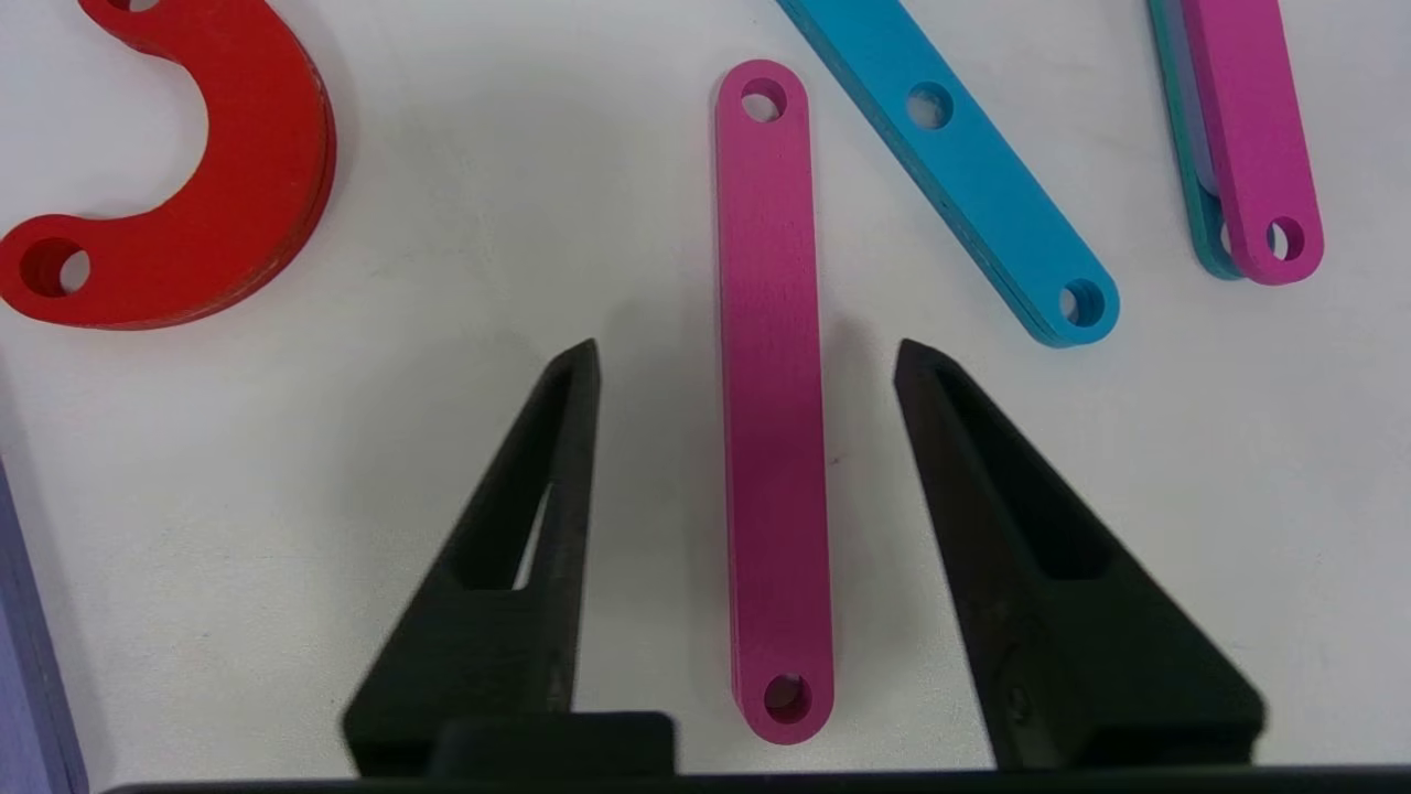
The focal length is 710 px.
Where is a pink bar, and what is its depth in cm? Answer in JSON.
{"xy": [776, 492], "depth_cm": 13.1}
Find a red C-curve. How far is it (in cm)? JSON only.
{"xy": [183, 257], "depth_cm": 11.8}
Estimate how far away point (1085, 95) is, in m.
0.155
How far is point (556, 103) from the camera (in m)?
0.138
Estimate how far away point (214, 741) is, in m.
0.120
